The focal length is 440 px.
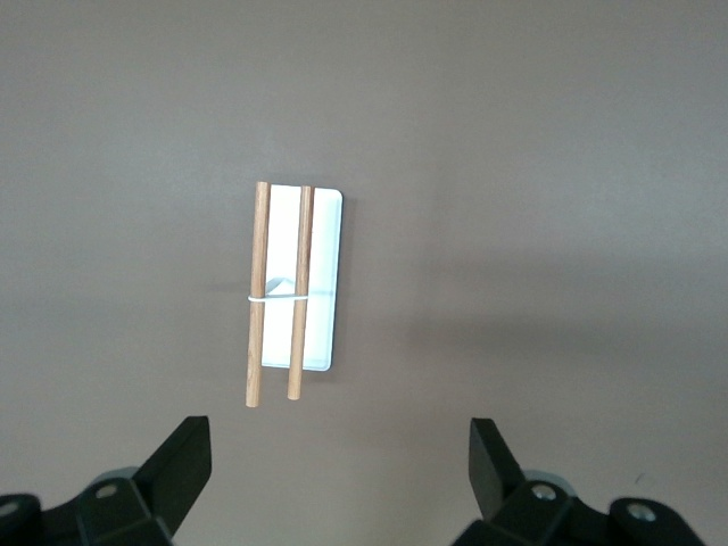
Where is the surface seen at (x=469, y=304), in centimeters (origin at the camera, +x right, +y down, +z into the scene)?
(13.5, 3.5, 58.8)

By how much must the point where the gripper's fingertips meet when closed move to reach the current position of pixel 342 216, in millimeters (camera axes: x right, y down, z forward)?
(-22, -142, 411)

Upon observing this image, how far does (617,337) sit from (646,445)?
164 mm

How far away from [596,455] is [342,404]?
0.36 meters

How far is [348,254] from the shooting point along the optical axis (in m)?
0.58

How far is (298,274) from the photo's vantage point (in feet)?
1.59

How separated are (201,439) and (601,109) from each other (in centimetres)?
59.9

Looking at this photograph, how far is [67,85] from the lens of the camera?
55.9 cm

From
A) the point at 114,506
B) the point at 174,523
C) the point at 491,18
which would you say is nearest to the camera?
the point at 114,506

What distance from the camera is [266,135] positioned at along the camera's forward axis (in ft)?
1.85

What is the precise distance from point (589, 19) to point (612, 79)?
0.252ft

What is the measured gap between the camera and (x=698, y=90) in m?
0.55

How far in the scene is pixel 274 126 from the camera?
1.844ft

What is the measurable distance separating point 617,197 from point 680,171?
86 mm

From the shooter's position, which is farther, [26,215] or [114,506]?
[26,215]

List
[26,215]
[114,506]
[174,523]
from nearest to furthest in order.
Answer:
[114,506] < [174,523] < [26,215]

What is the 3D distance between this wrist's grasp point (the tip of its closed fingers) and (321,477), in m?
0.51

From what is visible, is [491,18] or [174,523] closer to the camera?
[174,523]

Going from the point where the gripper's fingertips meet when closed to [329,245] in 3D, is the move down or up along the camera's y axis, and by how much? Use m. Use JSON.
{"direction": "up", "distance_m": 0.104}

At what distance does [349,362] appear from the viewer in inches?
23.68

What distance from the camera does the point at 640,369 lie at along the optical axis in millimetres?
596

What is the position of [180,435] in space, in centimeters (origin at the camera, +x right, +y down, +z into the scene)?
(-5.8, 4.8, 13.5)

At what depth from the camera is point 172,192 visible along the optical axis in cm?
57.5

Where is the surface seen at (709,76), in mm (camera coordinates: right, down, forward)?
(425, -250, 545)

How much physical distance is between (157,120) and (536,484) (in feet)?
1.99

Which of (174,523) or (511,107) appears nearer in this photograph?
(174,523)

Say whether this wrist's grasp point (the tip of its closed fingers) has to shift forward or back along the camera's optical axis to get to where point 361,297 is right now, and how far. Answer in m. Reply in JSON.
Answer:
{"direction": "forward", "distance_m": 0.425}
